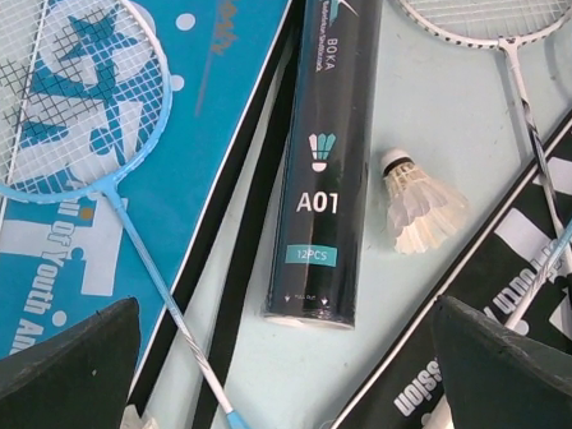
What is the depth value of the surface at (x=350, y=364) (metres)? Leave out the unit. 0.378
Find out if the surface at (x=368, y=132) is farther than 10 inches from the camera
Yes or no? yes
